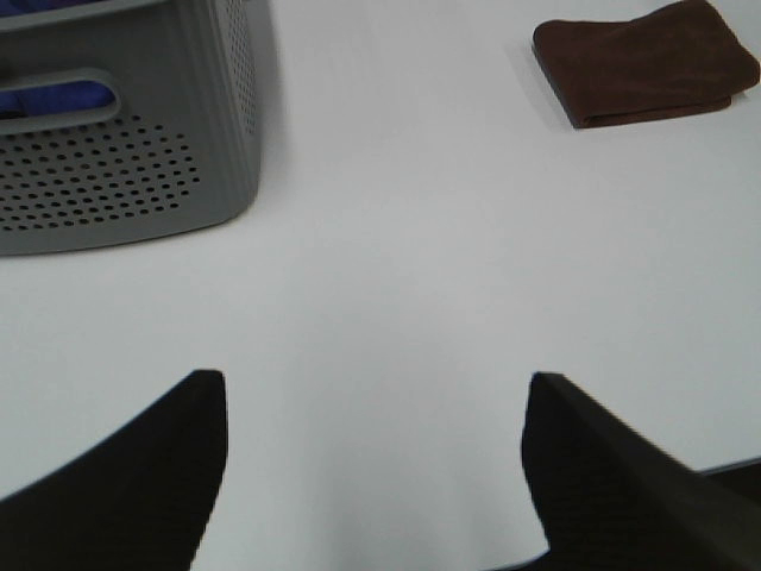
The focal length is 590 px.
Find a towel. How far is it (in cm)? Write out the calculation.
Pixel: (648, 62)
Edges: (547, 79), (745, 49)
Span in pixels = √((745 - 547)² + (79 - 49)²) = 200 px
True span ≈ 20.4 cm
Depth = focal length × true span / span in pixels = 590 × 20.4 / 200 = 60.2 cm
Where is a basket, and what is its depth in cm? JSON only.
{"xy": [120, 132], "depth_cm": 35.9}
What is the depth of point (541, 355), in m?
0.40
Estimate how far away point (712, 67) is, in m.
0.58
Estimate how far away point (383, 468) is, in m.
0.35
